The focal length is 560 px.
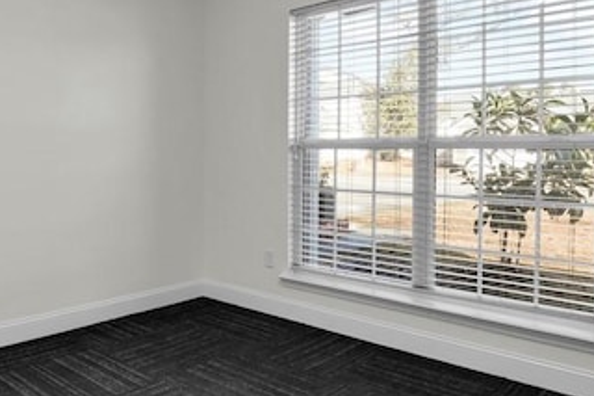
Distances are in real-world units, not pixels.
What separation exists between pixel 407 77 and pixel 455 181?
26.6 inches

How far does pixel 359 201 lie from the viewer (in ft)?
12.3

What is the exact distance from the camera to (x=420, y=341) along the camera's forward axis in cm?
342

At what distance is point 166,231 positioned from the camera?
417 centimetres

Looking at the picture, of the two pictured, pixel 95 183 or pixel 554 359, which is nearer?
pixel 554 359

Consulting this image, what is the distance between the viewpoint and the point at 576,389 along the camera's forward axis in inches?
117

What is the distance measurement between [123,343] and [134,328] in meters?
0.29

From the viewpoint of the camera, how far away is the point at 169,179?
4177mm

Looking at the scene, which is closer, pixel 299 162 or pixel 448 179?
pixel 448 179

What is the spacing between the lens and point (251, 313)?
410 cm

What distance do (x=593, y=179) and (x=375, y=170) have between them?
3.78 feet

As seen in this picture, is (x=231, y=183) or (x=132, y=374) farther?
(x=231, y=183)

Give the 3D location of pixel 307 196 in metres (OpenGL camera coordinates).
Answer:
(0.05, 0.02, -4.00)

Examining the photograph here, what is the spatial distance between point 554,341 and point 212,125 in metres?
2.65

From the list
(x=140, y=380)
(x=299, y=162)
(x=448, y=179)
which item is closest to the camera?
(x=140, y=380)

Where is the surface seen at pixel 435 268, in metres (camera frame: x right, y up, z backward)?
(0.77, -0.40, -3.48)

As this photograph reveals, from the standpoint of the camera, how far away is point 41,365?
2943 mm

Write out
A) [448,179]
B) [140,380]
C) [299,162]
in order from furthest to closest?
[299,162], [448,179], [140,380]

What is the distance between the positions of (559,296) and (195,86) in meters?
2.78

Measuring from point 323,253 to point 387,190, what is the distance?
660mm

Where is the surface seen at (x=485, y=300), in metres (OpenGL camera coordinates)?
(0.99, -0.54, -3.30)

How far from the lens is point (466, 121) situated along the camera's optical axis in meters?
3.29

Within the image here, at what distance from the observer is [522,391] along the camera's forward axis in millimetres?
3029
